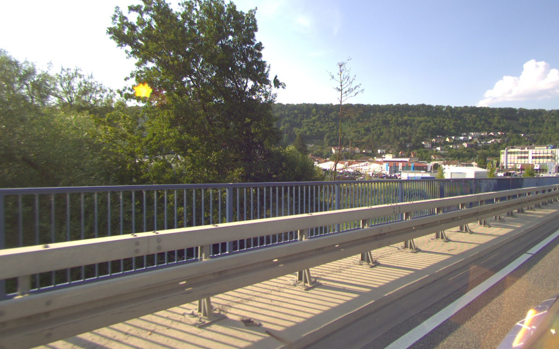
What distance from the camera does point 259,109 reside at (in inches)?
659

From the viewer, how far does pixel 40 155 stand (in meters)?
13.2

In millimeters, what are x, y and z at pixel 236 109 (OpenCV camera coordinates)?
(-2449, -3533, 17466)

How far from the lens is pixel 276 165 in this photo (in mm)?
18592

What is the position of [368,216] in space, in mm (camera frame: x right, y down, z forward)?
(9566, 4342, 33753)

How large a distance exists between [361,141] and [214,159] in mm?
10123

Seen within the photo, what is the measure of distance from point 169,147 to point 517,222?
12324 mm

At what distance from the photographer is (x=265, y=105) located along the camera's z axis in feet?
59.6

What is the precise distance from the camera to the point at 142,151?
15.2 meters

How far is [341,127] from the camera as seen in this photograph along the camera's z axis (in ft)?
74.0

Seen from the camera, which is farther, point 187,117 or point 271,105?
point 271,105

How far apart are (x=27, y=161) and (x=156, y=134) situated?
7.24 m

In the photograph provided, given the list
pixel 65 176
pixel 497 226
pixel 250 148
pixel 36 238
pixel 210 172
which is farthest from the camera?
pixel 250 148

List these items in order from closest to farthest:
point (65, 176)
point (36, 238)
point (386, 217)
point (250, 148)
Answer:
1. point (386, 217)
2. point (36, 238)
3. point (65, 176)
4. point (250, 148)

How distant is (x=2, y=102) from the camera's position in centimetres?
1242

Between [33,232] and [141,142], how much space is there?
563cm

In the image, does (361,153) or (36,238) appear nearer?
(36,238)

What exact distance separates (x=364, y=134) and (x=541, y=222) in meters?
13.9

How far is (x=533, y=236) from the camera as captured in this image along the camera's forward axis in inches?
286

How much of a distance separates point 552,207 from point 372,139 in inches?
447

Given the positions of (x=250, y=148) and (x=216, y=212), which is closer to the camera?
(x=216, y=212)

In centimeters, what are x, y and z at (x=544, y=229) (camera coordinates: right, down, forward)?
(679, 135, 804)

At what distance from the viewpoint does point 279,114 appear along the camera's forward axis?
16.9 metres
